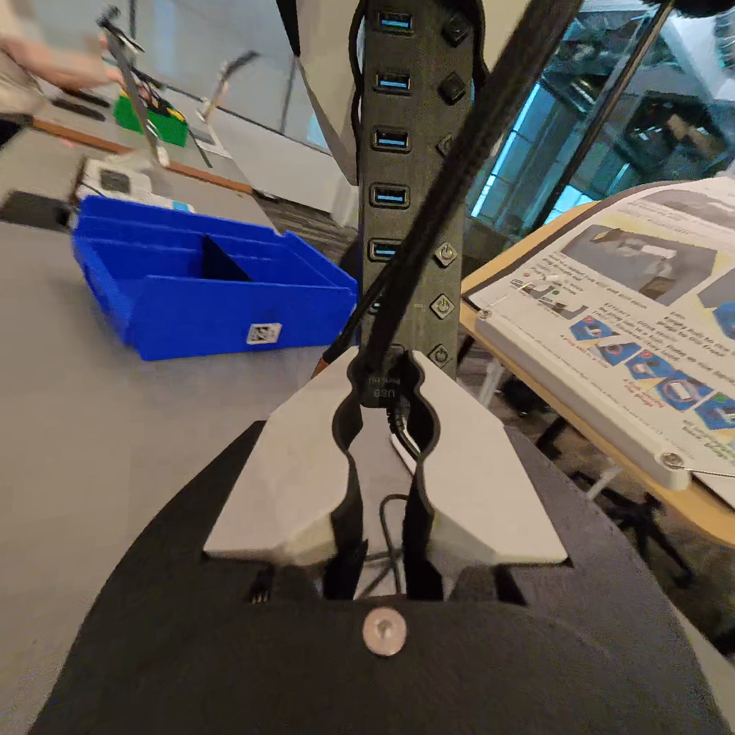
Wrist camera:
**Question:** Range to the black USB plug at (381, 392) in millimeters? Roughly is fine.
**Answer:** It's 140 mm away.

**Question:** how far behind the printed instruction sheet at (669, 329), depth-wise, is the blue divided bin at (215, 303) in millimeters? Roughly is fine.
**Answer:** The blue divided bin at (215, 303) sits 97 mm further back.

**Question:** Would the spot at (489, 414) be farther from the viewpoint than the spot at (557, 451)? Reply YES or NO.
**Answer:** NO

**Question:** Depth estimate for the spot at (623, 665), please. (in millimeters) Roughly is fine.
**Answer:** It's roughly 46 mm from the lens.

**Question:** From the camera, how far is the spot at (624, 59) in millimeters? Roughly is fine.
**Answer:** Around 3267 mm.

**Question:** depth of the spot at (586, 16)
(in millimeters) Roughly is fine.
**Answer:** Approximately 3332 mm.

